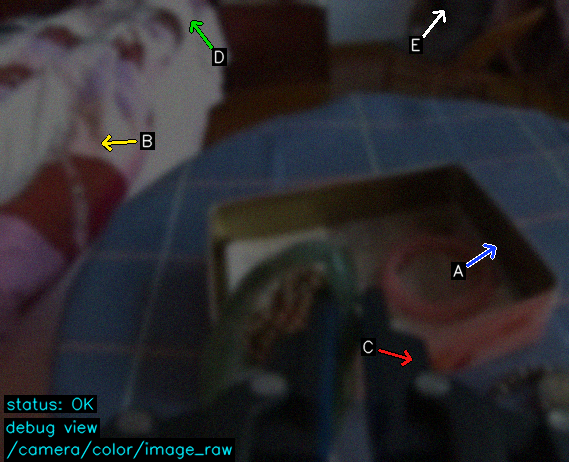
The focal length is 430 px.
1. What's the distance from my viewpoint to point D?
About 154.6 cm.
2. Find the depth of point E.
About 131.2 cm.
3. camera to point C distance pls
About 8.4 cm.
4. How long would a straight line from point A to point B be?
About 59.1 cm.
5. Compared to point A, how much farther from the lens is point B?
About 36.0 cm.
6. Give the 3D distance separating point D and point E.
About 96.0 cm.
